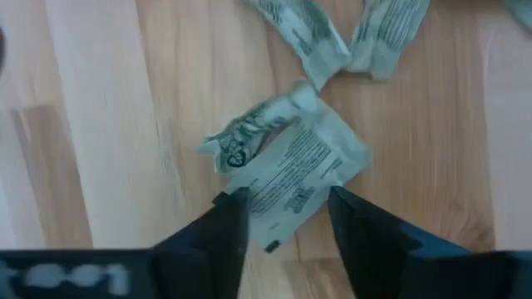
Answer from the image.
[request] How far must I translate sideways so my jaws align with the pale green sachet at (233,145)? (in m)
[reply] 0.023 m to the left
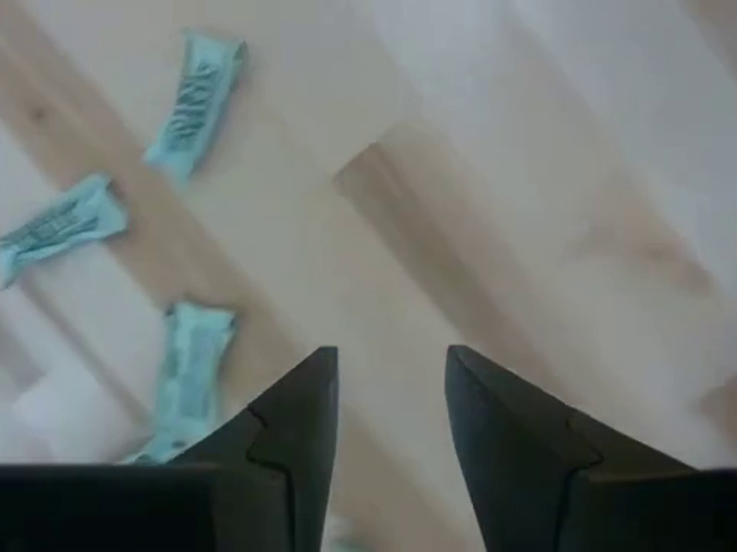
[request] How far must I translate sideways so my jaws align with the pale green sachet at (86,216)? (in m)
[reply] 0.113 m to the left
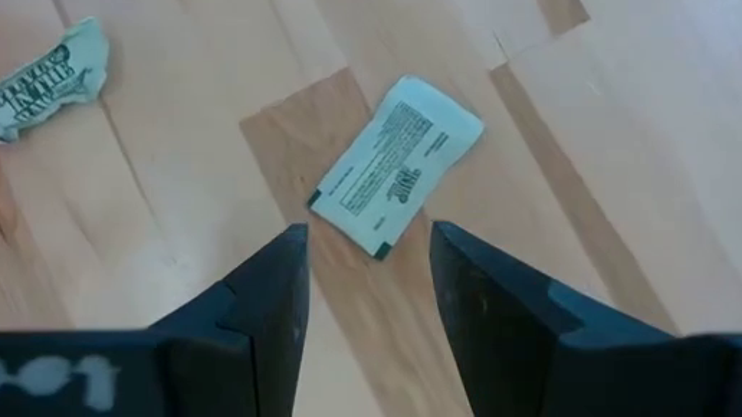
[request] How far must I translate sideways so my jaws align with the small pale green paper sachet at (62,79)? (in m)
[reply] 0.109 m to the left
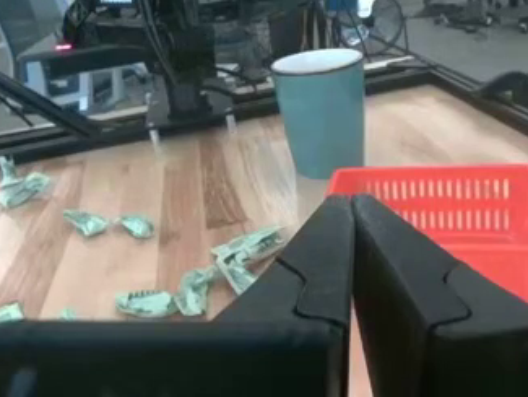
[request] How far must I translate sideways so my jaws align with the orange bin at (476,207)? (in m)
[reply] 0.122 m to the right
